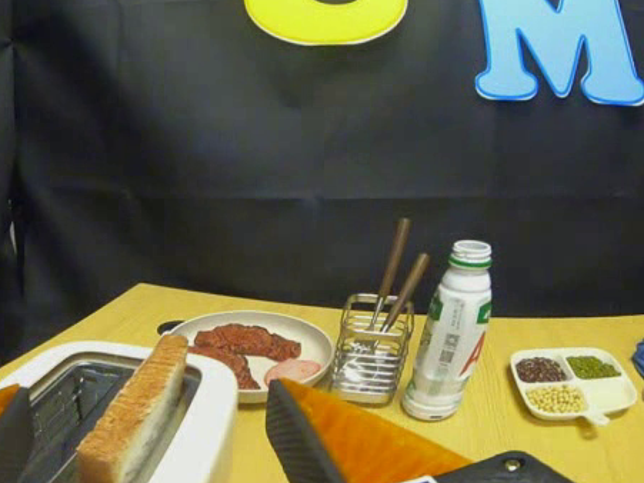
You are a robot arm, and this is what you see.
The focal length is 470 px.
Q1. Not the pixel distance, the real one: how far is the surface at (134, 235) from the surface at (30, 46) (inches)?
A1. Roughly 18.5 in.

Q2. The surface at (421, 65): more than 60 in from the lens or not? (yes/no)
A2. No.

Q3. For this image, determine the depth of the surface at (30, 46). Answer in inches.
A3. Roughly 26.8 in.

Q4. 73 in — is the surface at (233, 219) closer than that to the camera? (yes/no)
A4. Yes.

